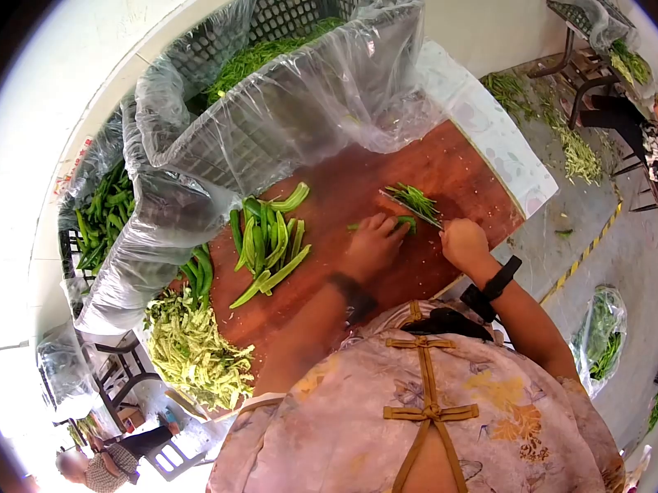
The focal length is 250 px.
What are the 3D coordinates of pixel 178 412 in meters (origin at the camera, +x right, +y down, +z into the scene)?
(-1.097, 1.132, 1.257)

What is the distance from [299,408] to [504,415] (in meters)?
0.194

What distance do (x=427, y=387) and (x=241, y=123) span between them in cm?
41.7

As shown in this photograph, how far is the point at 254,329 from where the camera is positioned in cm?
53.6

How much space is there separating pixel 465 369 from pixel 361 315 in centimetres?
24.8

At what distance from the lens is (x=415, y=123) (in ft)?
1.500

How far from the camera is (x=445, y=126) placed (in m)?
0.497

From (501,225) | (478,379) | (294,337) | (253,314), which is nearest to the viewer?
(478,379)

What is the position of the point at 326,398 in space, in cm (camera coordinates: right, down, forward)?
(-0.5, 15.1, 21.8)

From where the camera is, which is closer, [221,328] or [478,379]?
[478,379]

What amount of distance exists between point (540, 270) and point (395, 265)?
1.162m

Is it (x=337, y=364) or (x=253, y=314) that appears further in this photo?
(x=253, y=314)

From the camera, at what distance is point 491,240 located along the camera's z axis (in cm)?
45.3

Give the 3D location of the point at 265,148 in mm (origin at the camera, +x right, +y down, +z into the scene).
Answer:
(-120, -183, 437)

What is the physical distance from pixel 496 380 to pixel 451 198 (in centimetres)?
38.4

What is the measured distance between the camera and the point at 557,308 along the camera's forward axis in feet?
3.263

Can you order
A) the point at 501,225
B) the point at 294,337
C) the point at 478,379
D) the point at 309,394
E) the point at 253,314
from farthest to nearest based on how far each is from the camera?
the point at 253,314 → the point at 501,225 → the point at 294,337 → the point at 309,394 → the point at 478,379

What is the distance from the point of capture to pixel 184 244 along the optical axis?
44.3 cm

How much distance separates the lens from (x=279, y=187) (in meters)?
0.541

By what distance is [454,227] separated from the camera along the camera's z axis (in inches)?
14.54

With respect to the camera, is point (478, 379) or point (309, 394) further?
point (309, 394)

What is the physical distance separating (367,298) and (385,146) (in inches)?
11.70

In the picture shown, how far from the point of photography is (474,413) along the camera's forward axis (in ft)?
0.502
